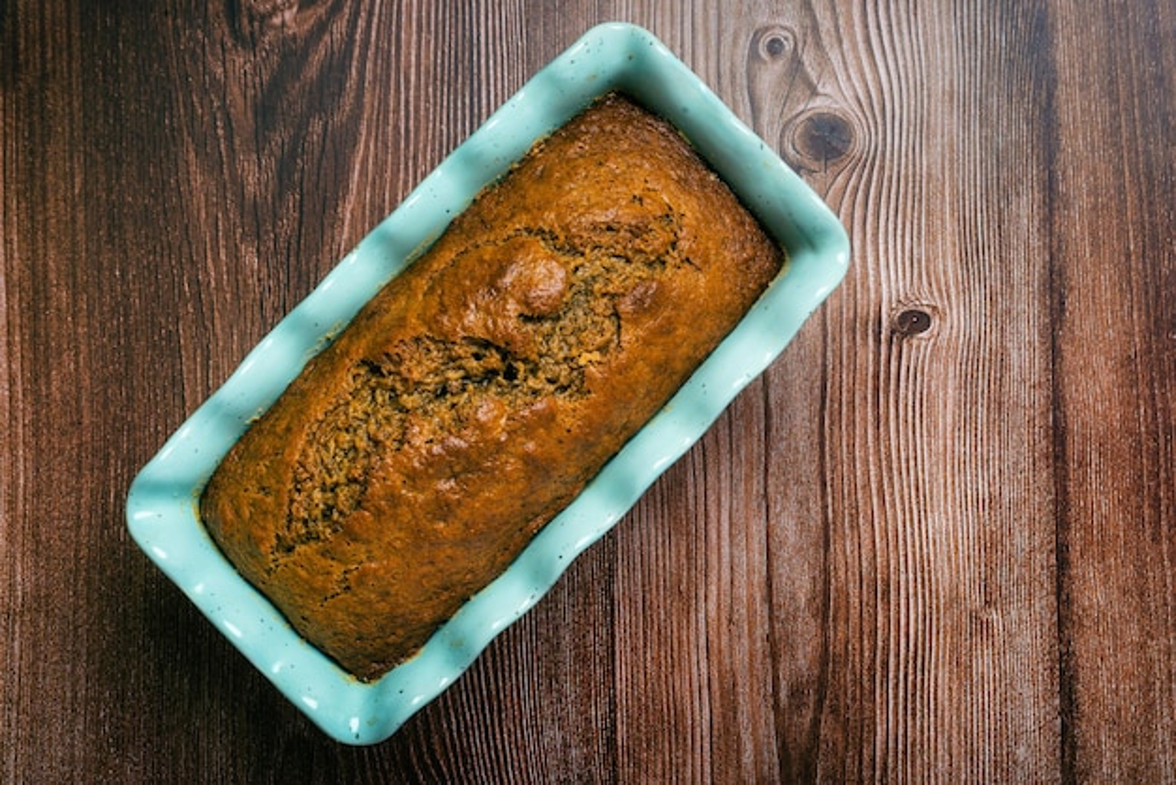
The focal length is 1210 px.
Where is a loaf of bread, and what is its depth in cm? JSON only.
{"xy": [489, 387], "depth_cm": 42.5}
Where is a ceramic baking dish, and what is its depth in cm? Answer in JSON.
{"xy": [399, 250], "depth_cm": 44.3}
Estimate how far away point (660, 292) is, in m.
0.42
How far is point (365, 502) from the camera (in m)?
0.42
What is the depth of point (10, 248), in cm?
50.7
